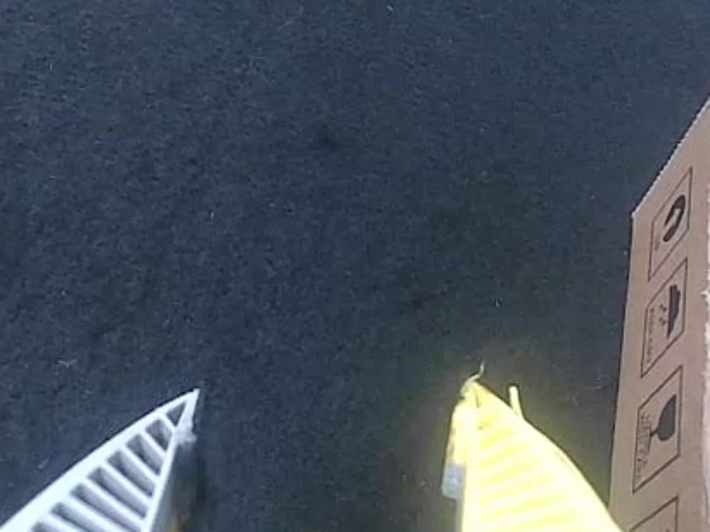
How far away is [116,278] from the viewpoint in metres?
0.212

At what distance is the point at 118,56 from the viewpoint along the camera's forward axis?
26.4 centimetres

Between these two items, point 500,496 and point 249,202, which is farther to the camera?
point 249,202

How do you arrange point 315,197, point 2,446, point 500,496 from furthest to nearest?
point 315,197
point 2,446
point 500,496

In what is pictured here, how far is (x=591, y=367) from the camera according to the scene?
8.68 inches

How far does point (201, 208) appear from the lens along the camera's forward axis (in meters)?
0.232

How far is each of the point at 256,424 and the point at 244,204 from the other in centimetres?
7.2

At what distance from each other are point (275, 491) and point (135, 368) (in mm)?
48

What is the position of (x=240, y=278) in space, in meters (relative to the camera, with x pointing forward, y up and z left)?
(0.219, -0.004, 0.032)

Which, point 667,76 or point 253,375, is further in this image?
point 667,76

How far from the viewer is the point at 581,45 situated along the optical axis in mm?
307

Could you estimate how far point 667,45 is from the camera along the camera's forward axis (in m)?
0.314

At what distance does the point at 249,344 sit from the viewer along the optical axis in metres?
0.207

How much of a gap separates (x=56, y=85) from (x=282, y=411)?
0.439 ft

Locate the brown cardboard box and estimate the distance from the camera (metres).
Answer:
[684, 156], 0.218 metres

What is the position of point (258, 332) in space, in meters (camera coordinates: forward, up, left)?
(0.210, -0.018, 0.026)

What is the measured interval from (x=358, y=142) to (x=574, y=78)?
0.294 ft

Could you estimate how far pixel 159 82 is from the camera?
26.0 cm
